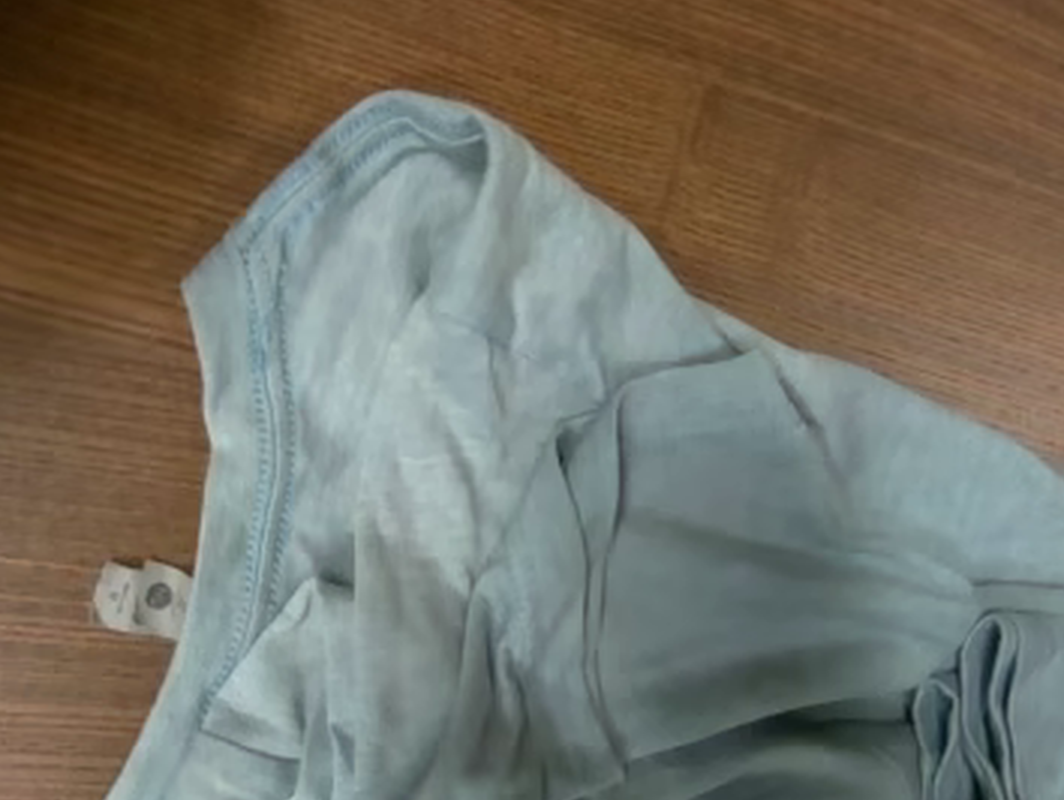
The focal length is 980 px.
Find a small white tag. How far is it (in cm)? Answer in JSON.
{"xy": [136, 596], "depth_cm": 23.6}
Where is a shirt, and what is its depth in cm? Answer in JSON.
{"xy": [716, 578], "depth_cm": 28.5}
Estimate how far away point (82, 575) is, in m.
0.232
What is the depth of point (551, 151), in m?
0.246
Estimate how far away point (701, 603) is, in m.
0.284
